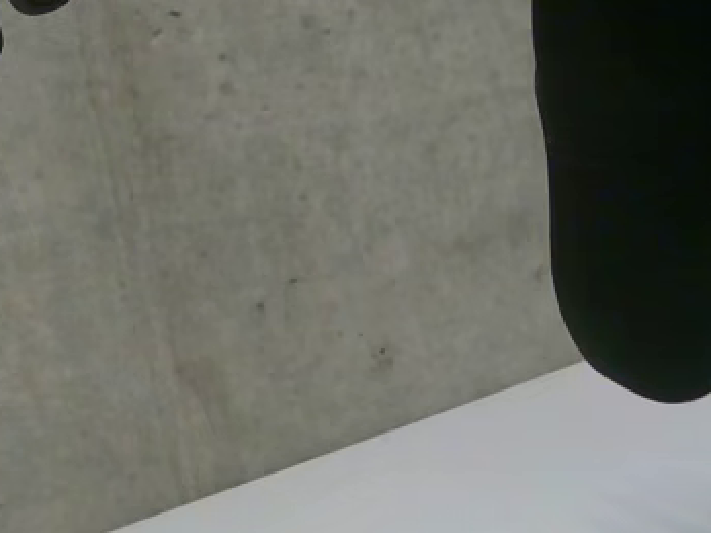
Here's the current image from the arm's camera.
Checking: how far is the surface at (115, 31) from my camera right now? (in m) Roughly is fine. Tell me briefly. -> Roughly 0.66m from the viewpoint.
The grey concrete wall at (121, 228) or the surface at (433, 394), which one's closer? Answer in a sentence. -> The grey concrete wall at (121, 228) sits closer.
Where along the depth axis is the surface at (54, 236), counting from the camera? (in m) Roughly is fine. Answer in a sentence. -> The camera is 0.65m from the surface at (54, 236).
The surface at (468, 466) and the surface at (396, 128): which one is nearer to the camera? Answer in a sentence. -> The surface at (468, 466) is in front.
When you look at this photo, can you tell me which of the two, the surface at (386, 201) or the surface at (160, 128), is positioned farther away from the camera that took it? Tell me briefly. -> The surface at (386, 201), by depth.
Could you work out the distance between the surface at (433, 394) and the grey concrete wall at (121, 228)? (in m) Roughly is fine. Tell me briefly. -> Somewhere around 0.36m.
